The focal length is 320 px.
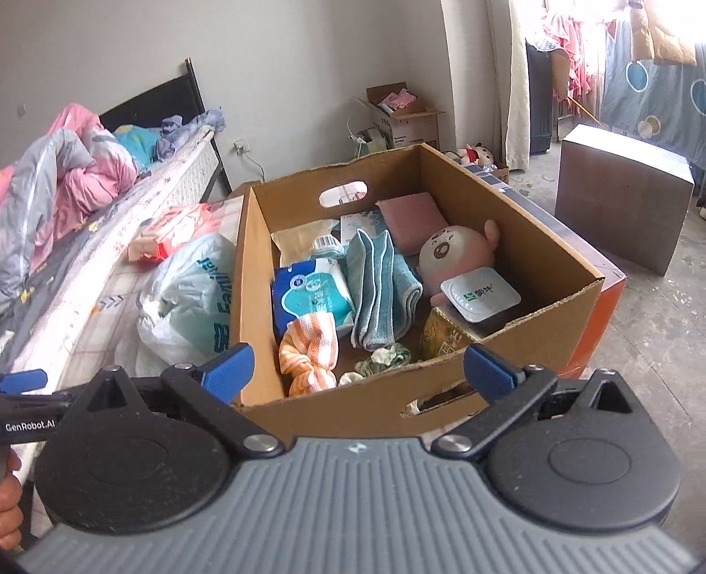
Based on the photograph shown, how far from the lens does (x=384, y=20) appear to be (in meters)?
1.628

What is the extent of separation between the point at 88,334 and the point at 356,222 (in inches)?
20.38

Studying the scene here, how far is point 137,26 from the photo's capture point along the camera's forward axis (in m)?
1.253

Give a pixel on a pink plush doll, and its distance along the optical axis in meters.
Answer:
(459, 252), 0.337 meters

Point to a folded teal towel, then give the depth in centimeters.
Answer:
(382,287), 35.4 centimeters

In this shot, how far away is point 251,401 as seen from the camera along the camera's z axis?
0.657ft

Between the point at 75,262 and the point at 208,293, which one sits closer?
the point at 208,293

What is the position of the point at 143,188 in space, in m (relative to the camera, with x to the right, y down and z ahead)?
(-0.760, -0.285, 0.968)

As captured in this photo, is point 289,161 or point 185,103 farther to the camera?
point 289,161

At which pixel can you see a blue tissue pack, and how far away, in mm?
(311, 296), 364 mm

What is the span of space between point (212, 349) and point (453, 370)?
0.220 metres

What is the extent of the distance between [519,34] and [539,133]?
70.7 cm

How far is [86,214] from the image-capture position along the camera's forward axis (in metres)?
0.937

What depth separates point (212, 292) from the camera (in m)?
0.312

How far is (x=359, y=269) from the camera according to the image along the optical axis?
1.230 feet

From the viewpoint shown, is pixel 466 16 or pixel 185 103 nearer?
pixel 466 16

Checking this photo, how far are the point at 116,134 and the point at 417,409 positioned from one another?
178.4cm

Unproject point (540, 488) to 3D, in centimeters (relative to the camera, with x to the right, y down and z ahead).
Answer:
(3.1, 3.7, 4.1)

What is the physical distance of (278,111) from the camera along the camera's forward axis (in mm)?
1854

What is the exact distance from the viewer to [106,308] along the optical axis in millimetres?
484

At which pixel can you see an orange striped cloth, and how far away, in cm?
[307,353], 29.5 cm

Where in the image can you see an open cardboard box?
(547, 283)
